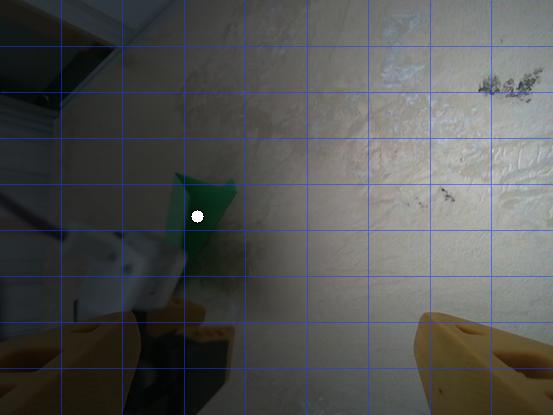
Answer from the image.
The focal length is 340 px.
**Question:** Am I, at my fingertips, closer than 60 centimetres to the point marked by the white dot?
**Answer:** yes

